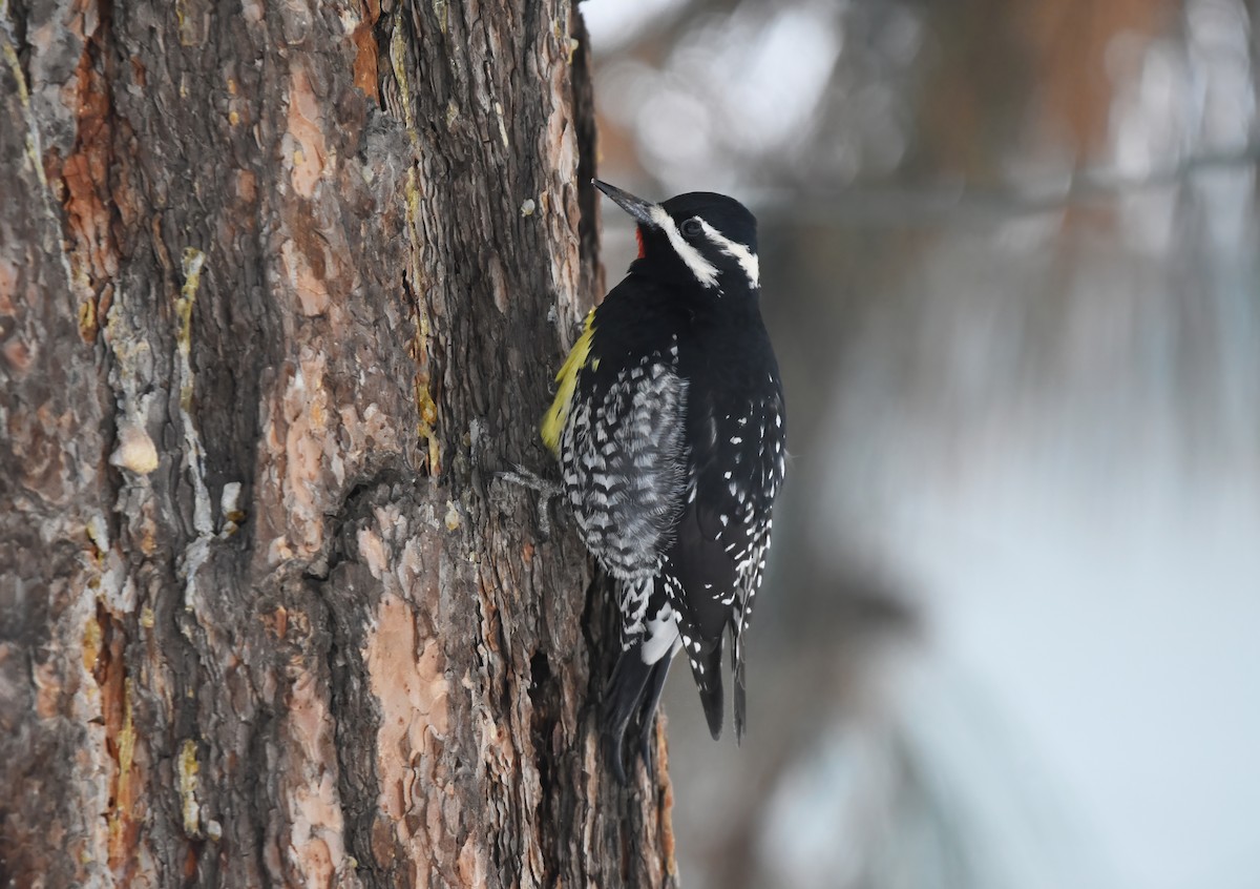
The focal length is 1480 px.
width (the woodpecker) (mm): 83
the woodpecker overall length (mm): 198
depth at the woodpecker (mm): 522
